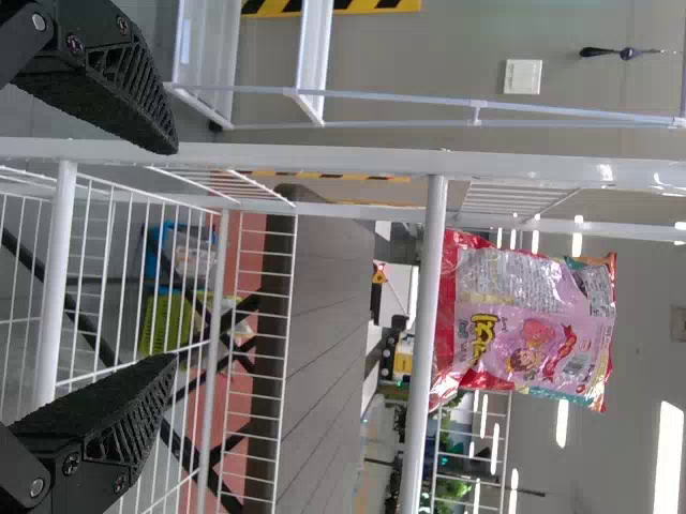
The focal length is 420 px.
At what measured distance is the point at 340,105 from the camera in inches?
62.29

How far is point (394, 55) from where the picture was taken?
156.3 centimetres

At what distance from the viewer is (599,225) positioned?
47.2 centimetres

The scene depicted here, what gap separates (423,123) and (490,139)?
0.248 metres

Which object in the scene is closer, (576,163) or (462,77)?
(576,163)

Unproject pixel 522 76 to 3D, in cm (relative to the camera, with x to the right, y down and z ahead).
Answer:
(62.8, -61.6, 145.7)

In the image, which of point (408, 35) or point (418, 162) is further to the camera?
point (408, 35)

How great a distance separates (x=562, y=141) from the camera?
1417 mm

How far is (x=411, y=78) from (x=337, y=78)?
282 mm

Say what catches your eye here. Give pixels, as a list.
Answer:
- pink bag (525, 333)

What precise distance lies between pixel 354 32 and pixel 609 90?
92.1 cm

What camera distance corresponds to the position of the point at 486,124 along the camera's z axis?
136.5 cm

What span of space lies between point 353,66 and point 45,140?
4.793 ft

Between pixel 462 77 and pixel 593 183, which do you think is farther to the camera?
pixel 462 77

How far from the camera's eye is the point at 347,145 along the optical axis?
1586 millimetres

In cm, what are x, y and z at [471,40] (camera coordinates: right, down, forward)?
(46.3, -76.6, 150.3)

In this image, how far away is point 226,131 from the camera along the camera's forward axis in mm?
1673

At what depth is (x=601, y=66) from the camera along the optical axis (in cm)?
140.0
